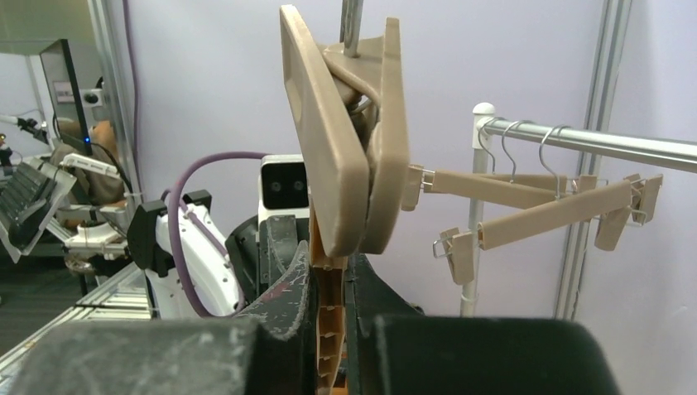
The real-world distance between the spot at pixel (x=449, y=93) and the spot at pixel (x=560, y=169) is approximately 0.294 m.
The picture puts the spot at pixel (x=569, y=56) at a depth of 0.704 m.
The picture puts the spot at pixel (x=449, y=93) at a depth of 0.745 m.
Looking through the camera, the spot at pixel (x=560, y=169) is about 0.772 m away.
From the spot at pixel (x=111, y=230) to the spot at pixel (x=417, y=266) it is 1.197 m.
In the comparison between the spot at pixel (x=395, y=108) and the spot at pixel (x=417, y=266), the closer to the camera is the spot at pixel (x=395, y=108).
